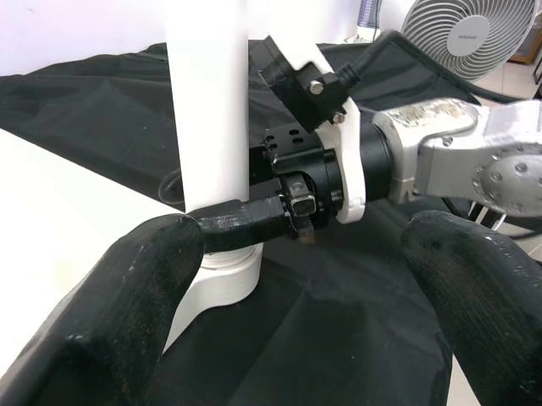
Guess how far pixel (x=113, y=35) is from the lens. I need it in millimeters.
I'd estimate 590mm.
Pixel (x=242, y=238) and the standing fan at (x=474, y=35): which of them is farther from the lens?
That would be the standing fan at (x=474, y=35).
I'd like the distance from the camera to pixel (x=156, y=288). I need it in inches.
2.8in, roughly.
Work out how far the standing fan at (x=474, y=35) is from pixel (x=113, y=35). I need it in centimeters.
Approximately 59.7cm.
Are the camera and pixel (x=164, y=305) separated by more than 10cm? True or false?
false
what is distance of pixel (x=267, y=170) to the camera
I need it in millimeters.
Close to 230mm.
